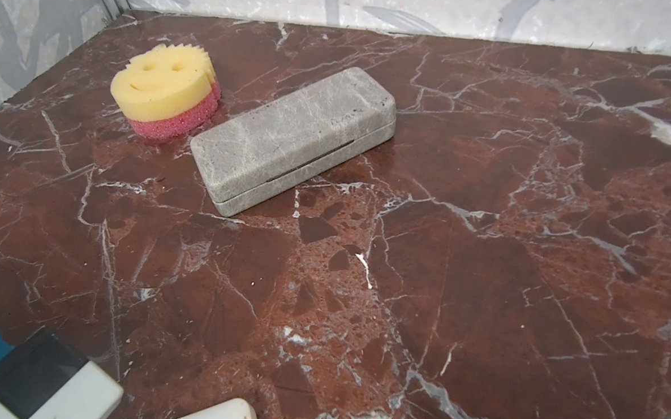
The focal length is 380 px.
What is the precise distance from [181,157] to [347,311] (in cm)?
21.5

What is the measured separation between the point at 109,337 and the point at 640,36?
519 mm

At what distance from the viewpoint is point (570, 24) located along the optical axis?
414 millimetres

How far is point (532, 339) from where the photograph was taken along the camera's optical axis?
0.713ft

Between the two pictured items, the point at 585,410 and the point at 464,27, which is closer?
the point at 585,410

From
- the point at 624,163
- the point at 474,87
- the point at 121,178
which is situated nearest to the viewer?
the point at 624,163

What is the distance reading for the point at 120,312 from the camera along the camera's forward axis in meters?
0.25

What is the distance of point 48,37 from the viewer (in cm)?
55.9

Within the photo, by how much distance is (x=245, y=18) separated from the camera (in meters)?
0.51

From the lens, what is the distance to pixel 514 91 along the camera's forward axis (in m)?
0.36

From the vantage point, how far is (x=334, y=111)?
30.8 cm

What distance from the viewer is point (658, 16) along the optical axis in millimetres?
384

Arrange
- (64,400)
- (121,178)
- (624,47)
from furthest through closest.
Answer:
(624,47)
(121,178)
(64,400)

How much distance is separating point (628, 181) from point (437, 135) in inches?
5.20

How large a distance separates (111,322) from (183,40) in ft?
1.25

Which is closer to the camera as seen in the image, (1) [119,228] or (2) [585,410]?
(2) [585,410]

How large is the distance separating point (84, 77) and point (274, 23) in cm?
24.9

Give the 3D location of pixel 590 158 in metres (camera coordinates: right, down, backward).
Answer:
(0.183, -0.033, -0.298)

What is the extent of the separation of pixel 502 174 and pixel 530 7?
0.22m

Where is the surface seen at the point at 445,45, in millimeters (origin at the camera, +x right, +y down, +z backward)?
(110, -156, -415)

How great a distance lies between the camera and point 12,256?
291 millimetres

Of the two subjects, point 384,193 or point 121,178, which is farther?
point 121,178

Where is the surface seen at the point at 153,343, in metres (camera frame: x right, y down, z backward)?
(-0.119, 0.081, -0.233)
